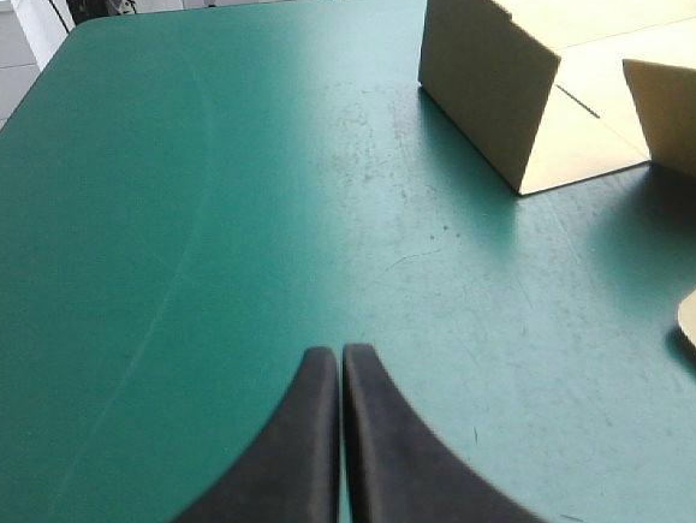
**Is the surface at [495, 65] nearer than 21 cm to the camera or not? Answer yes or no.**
No

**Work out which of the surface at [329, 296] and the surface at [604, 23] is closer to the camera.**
The surface at [329, 296]

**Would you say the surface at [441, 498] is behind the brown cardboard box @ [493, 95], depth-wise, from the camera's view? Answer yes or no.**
No

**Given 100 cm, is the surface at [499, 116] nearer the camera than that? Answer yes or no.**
Yes

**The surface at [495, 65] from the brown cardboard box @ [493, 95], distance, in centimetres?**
2.1 cm

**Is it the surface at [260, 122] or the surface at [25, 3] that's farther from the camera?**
The surface at [25, 3]

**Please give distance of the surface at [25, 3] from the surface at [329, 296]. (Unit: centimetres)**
130.7 cm

